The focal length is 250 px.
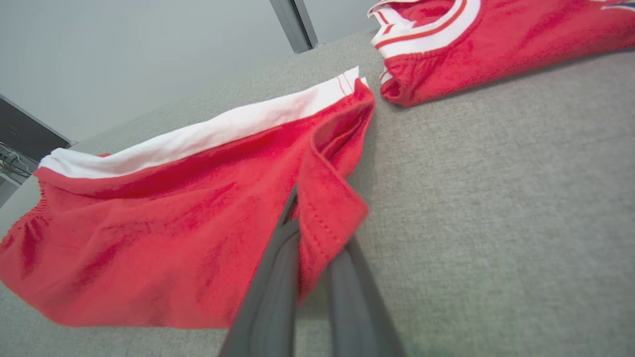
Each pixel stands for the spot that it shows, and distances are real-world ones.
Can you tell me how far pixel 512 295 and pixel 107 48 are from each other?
0.874 meters

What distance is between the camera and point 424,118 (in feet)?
0.505

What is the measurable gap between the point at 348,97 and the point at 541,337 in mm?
156

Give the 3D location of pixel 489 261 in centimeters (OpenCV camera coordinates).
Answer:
(7.2, 3.6, 10.0)

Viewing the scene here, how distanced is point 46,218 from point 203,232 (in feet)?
0.475

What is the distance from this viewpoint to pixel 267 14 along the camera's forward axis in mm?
522

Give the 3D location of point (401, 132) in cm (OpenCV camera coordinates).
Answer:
(5.3, -2.6, 15.4)

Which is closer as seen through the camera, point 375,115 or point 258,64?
point 375,115

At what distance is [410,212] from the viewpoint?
0.122 meters

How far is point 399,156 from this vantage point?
0.472 feet

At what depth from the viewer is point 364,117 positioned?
0.159 m

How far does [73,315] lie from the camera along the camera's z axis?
0.148m

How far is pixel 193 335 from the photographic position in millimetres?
124

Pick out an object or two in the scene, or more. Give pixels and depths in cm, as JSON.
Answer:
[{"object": "jersey", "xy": [495, 39], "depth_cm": 14.9}, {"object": "garment", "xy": [149, 232], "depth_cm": 16.0}]

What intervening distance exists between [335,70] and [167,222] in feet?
0.621

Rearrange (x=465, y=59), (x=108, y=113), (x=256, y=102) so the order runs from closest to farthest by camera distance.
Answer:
(x=465, y=59)
(x=256, y=102)
(x=108, y=113)

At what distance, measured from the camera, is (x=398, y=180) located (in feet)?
0.443

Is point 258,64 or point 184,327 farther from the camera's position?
point 258,64
